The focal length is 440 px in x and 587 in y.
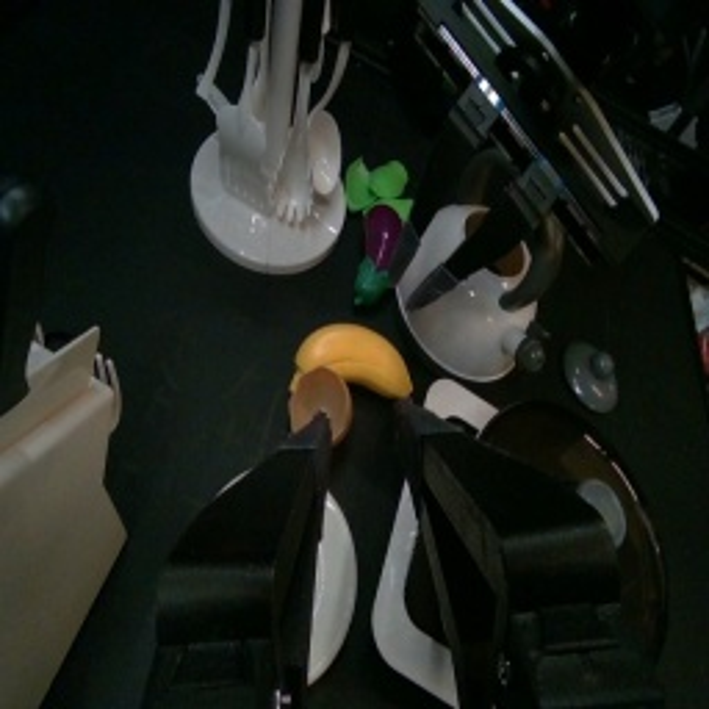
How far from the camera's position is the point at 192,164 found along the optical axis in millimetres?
365

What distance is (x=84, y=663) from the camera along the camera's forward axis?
0.218 m

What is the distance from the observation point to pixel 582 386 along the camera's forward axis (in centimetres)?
37.6

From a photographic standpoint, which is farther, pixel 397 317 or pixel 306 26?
pixel 397 317

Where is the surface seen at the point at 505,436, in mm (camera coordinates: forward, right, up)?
(219, 76, -30)

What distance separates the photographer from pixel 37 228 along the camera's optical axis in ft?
0.343

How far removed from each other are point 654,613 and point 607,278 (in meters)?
0.321

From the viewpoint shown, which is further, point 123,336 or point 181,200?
point 181,200

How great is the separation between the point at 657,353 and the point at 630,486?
0.258 m

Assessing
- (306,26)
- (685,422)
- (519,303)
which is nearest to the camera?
(306,26)

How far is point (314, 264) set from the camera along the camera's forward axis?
355 millimetres

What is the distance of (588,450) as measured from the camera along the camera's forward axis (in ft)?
0.756

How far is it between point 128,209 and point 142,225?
1.6 cm

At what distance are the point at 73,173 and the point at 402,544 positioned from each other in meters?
0.318

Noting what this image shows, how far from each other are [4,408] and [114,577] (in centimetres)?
14.5

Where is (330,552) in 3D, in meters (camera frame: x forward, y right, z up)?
(0.259, -0.015, -0.088)

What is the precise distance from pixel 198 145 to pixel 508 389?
307 millimetres

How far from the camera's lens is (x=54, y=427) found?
5.91 inches

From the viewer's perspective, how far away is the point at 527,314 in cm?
32.0

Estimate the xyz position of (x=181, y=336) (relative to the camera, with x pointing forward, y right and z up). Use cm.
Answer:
(30.2, -12.1, 1.1)

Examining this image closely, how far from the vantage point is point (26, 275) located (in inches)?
4.24

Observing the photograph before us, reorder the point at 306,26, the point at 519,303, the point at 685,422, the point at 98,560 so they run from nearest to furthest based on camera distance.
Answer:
the point at 98,560 < the point at 306,26 < the point at 519,303 < the point at 685,422

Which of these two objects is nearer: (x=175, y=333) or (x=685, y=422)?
(x=175, y=333)
